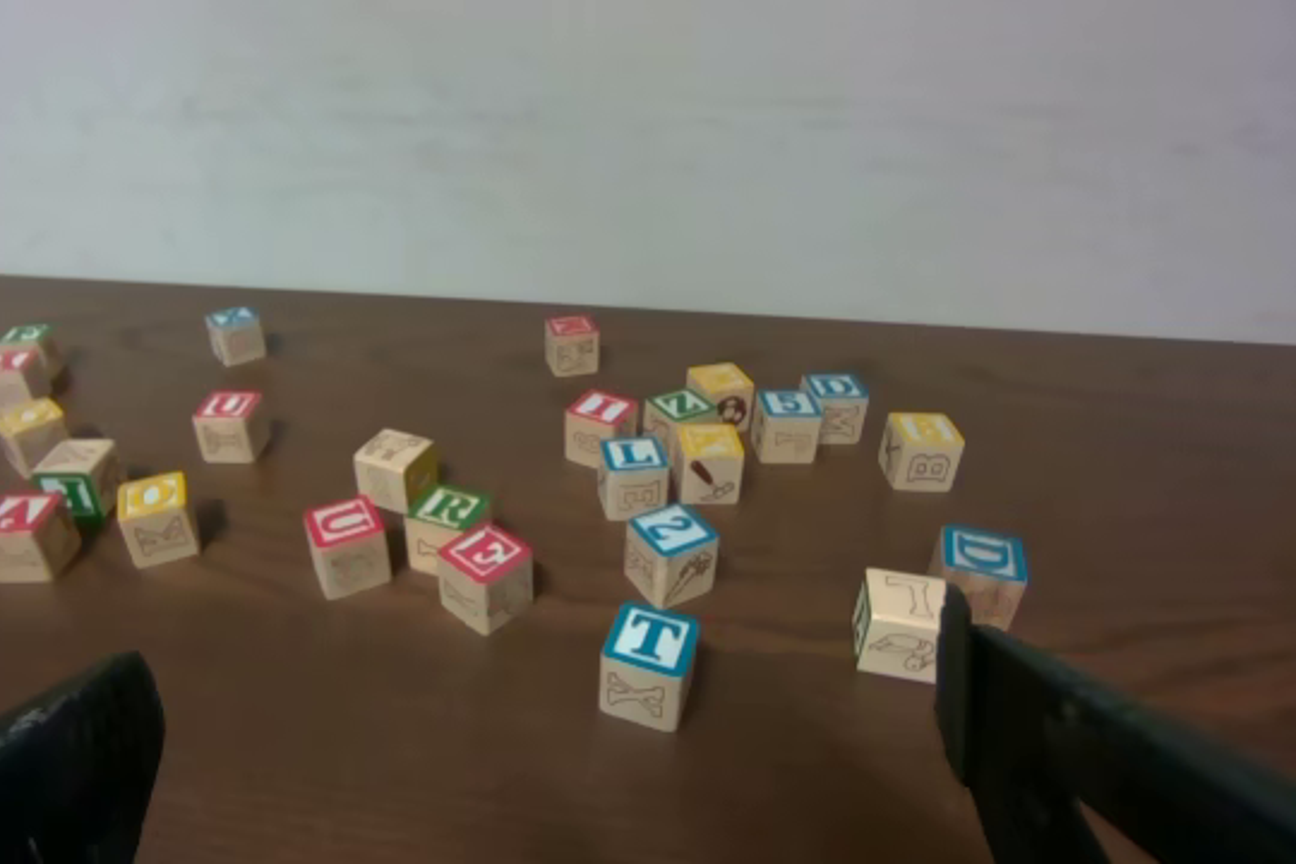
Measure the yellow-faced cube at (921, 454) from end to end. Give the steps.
Real span ≈ 4.0 cm
Endpoints: (921, 414), (921, 490)
Span in the image = 490 - 414 = 76 px
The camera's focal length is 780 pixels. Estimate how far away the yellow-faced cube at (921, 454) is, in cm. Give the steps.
Depth = focal length · real span / span in the image = 780 · 4.0 / 76 = 41.1 cm
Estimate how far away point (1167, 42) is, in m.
0.471
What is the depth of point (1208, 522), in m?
0.385
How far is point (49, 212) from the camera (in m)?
0.671
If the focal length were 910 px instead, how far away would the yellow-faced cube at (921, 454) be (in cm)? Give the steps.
Depth = focal length · real span / span in the image = 910 · 4.0 / 76 = 47.9 cm
